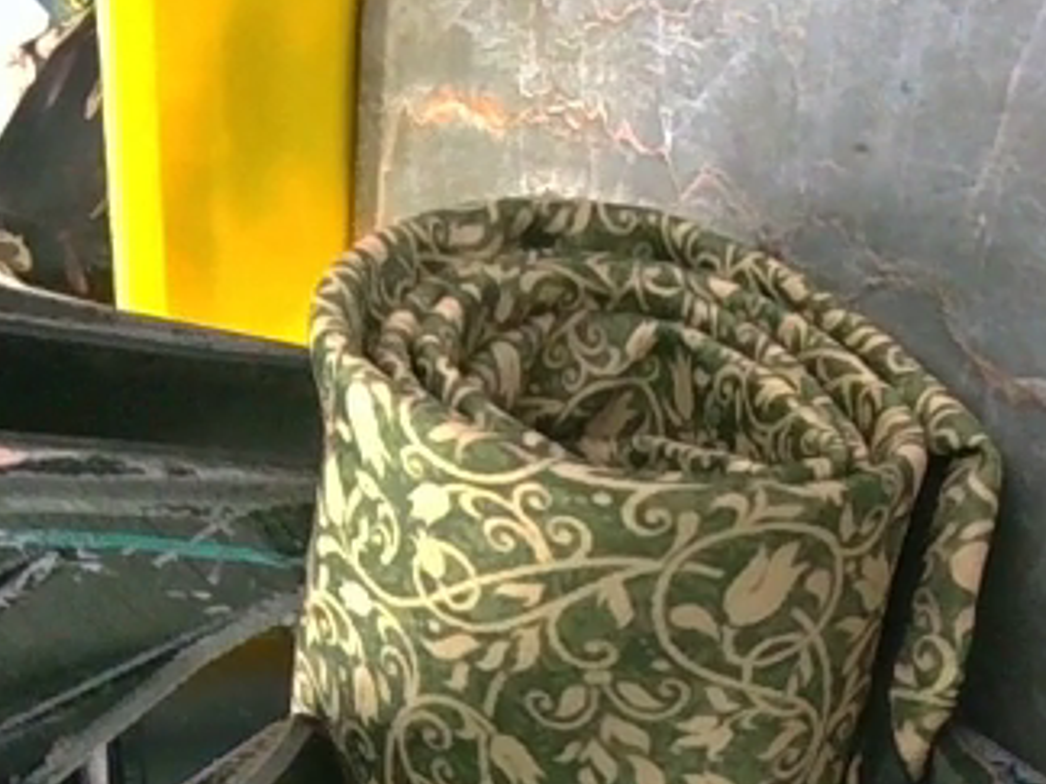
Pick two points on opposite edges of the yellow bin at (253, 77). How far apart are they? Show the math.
Physical size ≈ 6.2 cm
Edge pixels: (104, 77), (353, 77)
Size in the image = 353 - 104 = 249 px
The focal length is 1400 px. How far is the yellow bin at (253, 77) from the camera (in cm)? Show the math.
Distance from the camera = focal length · physical size / size in the image = 1400 · 6.2 / 249 = 34.9 cm
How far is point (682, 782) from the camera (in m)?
0.124
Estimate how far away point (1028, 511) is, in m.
0.135
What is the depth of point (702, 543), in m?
0.114
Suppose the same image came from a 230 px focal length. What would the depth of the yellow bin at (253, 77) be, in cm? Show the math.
Distance from the camera = focal length · physical size / size in the image = 230 · 6.2 / 249 = 5.7 cm
